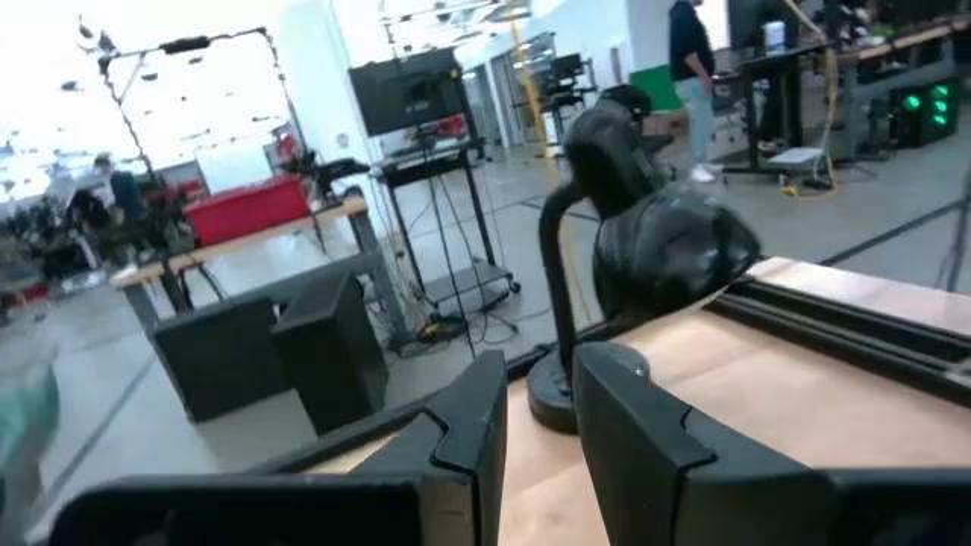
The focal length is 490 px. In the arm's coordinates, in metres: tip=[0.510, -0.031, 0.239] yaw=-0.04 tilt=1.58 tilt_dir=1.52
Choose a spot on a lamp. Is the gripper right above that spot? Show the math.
Lamp: at (675, 247)
Going straight down, the gripper lands: below the image
Offset right in the image ≈ 0.113 m
Offset up in the image ≈ 0.238 m
Image right, in the arm's axes = (cos(yaw), sin(yaw)) = (cos(-0.04), sin(-0.04)) = (0.999, -0.040)
Image up, in the arm's axes = (-sin(yaw), cos(yaw)) = (0.040, 0.999)
Move = offset right * image right + offset up * image up = 0.113 * (0.999, -0.040) + 0.238 * (0.040, 0.999) = (0.122, 0.233) m
New position = tip + move = (0.510, -0.031) + (0.122, 0.233) = (0.632, 0.202) m
Distance to move = sqrt(0.122^2 + 0.233^2) = 0.263 m
Lined up (within 0.02 m)? 0.263 >= 0.02, so no
